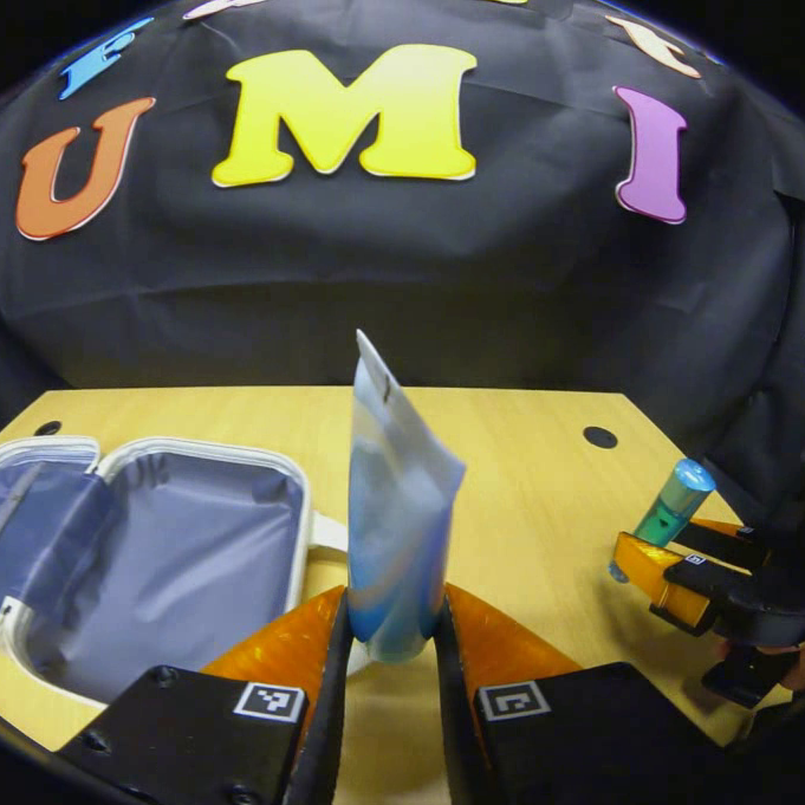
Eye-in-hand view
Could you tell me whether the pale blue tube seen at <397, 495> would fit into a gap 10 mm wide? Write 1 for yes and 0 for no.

0

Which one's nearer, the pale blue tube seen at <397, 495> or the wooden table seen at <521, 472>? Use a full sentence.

Measured from the camera, the closer of the pale blue tube seen at <397, 495> and the wooden table seen at <521, 472> is the pale blue tube.

